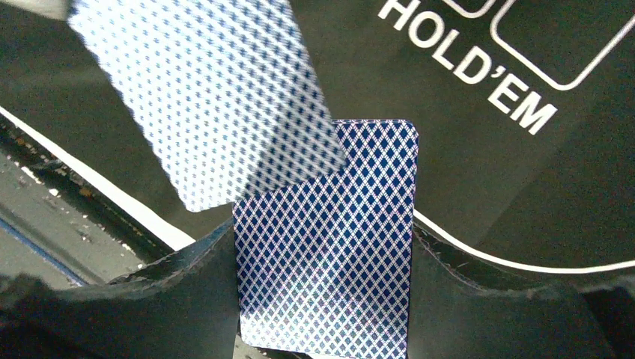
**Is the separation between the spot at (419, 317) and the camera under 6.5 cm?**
no

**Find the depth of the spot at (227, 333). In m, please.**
about 0.109 m

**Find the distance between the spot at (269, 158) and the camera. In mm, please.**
about 107 mm

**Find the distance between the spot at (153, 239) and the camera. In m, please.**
about 0.280 m

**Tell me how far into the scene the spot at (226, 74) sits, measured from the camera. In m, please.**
about 0.092 m

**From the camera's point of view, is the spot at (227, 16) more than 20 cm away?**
no

